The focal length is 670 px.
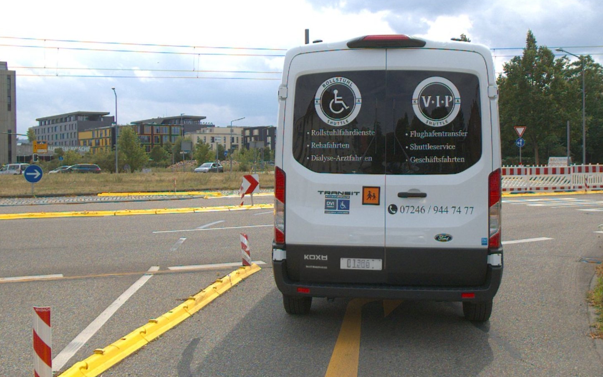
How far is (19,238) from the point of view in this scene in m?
12.9

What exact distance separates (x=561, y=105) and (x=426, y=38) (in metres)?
59.9

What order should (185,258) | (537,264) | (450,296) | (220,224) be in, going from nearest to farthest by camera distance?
(450,296)
(537,264)
(185,258)
(220,224)

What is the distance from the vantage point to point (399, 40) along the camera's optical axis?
213 inches

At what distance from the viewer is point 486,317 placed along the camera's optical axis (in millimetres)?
5321

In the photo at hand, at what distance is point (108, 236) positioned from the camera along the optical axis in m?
13.0

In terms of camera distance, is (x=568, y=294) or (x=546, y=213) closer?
(x=568, y=294)

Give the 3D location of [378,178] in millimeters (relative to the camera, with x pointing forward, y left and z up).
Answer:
(5399, -621, 77)

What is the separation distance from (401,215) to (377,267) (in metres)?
0.47

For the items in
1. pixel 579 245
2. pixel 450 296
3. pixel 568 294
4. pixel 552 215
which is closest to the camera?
pixel 450 296

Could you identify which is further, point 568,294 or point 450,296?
point 568,294

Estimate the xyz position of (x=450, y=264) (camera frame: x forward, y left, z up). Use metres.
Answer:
(5.35, -1.18, -0.58)

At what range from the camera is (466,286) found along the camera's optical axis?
5.31 meters

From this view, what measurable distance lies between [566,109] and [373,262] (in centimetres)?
5825

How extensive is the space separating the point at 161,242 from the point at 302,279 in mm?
7075

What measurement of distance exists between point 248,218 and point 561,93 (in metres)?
52.8

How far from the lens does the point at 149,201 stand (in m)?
22.0

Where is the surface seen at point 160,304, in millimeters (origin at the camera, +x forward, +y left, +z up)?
(7117, 1471, -1150)

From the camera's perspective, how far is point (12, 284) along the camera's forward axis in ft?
27.8

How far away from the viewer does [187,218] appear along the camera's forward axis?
1625 centimetres

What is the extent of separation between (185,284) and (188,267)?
1.11 meters

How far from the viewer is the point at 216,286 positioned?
7.72 meters

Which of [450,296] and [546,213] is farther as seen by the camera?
[546,213]
